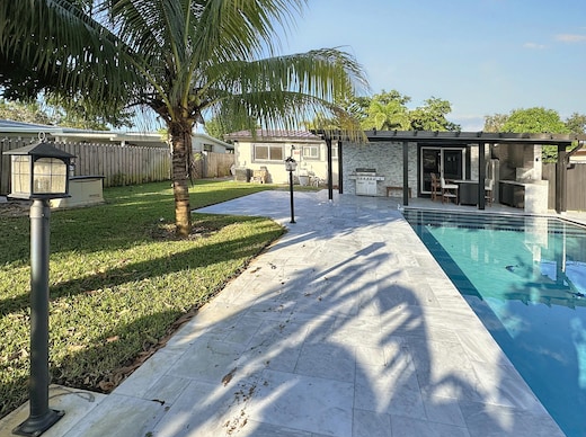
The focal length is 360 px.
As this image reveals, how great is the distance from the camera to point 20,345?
3.18 m

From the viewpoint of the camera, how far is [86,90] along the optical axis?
6169mm

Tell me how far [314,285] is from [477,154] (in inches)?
547

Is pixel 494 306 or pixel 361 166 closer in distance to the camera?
pixel 494 306

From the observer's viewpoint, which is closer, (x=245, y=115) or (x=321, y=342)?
(x=321, y=342)

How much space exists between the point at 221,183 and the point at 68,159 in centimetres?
1961

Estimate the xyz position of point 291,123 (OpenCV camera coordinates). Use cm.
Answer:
(-3, -183, 695)

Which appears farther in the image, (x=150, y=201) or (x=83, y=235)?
(x=150, y=201)

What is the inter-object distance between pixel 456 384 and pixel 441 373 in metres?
0.16

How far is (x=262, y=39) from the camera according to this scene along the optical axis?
5923 mm

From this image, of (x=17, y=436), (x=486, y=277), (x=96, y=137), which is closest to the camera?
(x=17, y=436)

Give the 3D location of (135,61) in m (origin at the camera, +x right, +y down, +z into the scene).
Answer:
(-2.72, -2.72, 6.30)

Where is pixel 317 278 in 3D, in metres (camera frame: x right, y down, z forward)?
(0.36, 0.90, 5.30)

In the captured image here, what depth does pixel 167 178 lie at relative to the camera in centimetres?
2178

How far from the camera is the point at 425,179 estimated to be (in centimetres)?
1681

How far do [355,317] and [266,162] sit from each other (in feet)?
66.0

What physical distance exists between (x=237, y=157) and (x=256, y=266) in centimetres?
1877

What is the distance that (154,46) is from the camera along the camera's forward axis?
688 cm

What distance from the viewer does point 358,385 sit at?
2746 millimetres

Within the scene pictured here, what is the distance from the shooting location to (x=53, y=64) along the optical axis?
5.34 m

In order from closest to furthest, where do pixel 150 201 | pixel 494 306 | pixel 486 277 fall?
pixel 494 306, pixel 486 277, pixel 150 201

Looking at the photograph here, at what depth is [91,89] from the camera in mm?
6101

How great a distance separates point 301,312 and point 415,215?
926 cm
